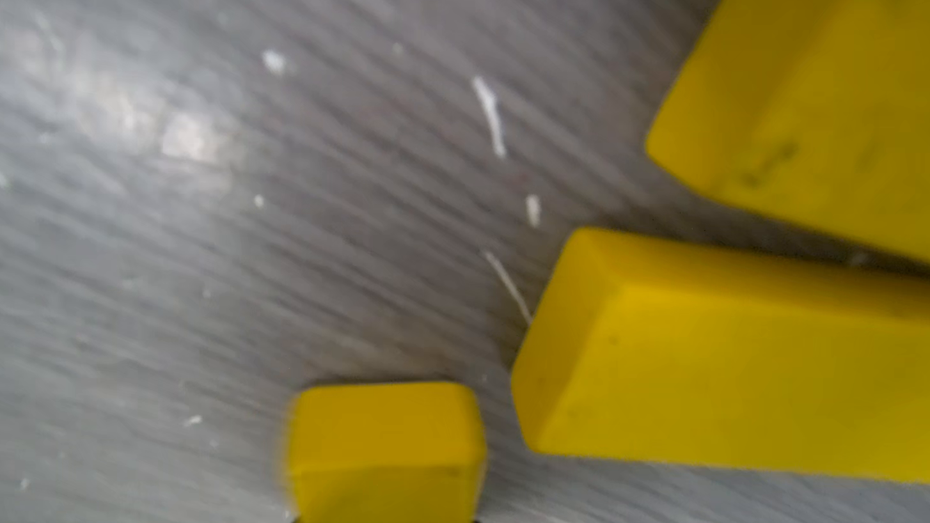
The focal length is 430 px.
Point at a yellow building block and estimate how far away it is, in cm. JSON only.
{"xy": [694, 353], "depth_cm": 5.1}
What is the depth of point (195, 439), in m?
0.080
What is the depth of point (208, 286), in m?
0.060
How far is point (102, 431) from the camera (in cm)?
7.8
